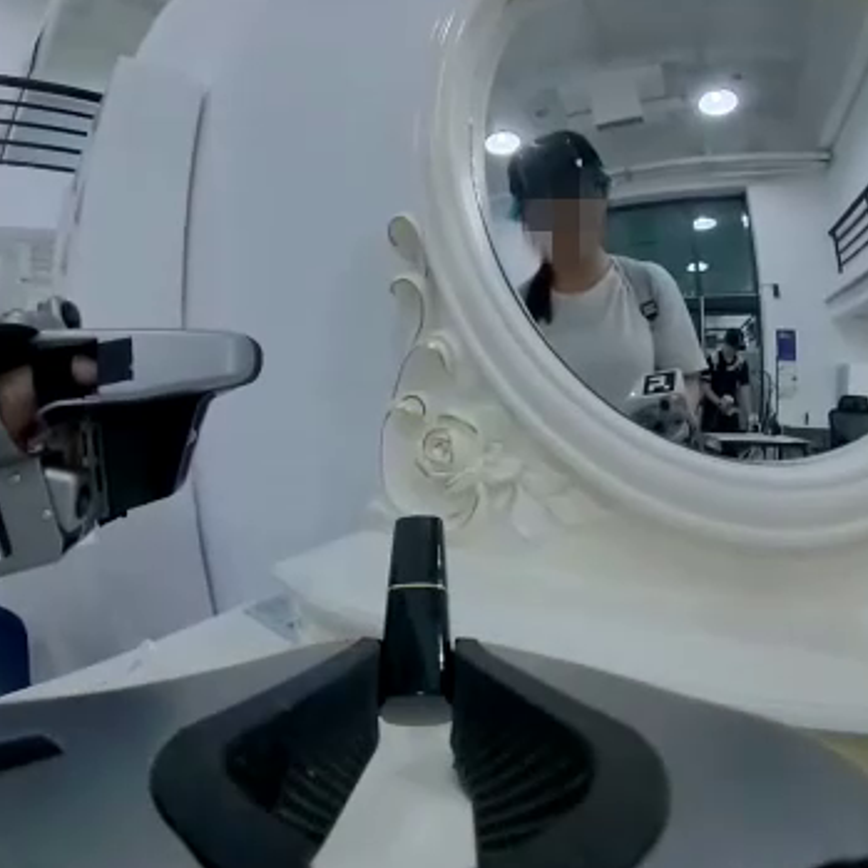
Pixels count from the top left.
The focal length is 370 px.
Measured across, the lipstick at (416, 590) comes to 2 centimeters.
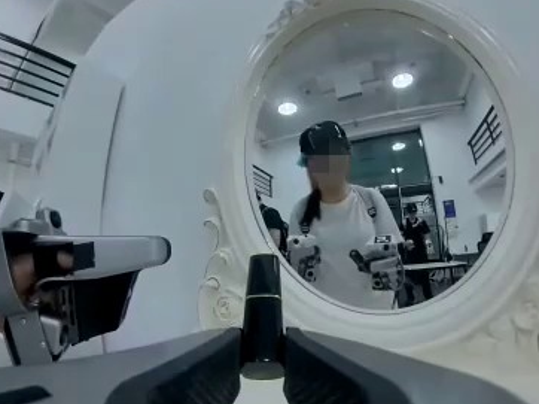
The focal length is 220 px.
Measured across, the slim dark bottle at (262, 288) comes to 2 centimeters.
